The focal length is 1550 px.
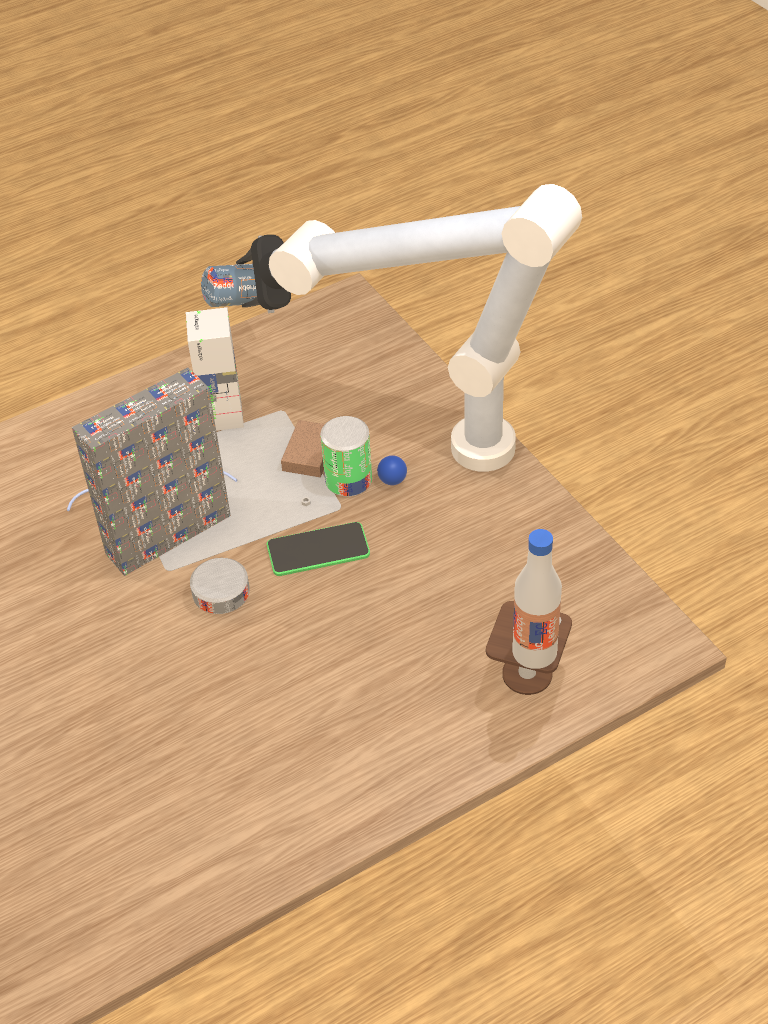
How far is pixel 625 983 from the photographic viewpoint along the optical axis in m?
2.64

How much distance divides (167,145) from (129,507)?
2345 mm

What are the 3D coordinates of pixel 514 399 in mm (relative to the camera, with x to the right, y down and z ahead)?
(303, -261, 3603)

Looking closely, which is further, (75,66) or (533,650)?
(75,66)

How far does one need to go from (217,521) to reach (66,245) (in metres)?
1.91

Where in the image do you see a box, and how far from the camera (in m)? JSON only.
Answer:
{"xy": [154, 470], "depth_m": 2.226}

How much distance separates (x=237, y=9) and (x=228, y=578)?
9.977 ft

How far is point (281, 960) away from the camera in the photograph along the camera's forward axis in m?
2.69

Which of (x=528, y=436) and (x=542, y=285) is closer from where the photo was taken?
(x=528, y=436)

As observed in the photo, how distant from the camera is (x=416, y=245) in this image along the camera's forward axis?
2168mm

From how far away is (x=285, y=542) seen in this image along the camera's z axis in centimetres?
234.7

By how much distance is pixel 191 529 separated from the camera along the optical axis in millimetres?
2357

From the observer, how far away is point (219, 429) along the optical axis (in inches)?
99.29

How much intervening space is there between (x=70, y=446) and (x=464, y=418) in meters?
0.64

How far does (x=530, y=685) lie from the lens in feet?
7.07

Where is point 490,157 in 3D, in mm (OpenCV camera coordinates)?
(291, -969, 4240)

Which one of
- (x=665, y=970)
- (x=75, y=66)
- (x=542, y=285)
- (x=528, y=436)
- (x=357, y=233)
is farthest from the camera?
(x=75, y=66)

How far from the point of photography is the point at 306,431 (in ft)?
8.13
